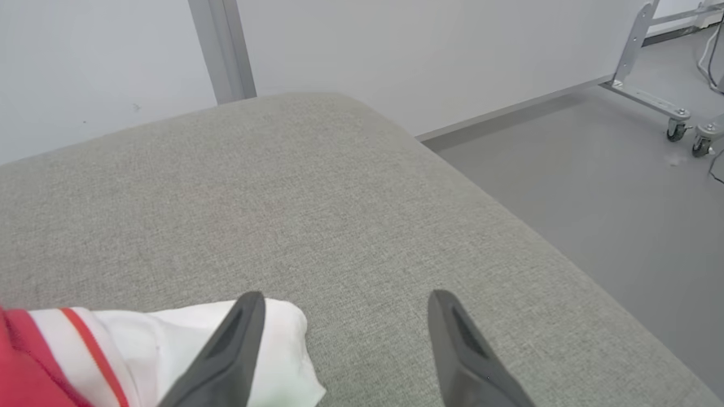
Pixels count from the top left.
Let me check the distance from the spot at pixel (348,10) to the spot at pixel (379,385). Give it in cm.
56.9
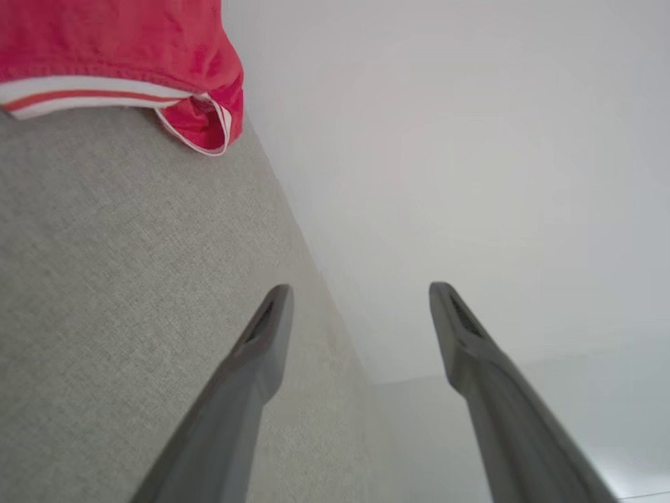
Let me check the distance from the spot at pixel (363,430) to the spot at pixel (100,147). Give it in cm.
41.0
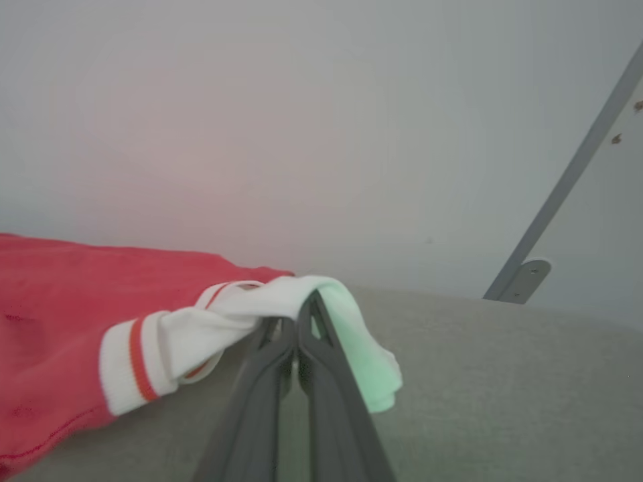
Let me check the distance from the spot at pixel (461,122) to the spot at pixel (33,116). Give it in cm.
43.4
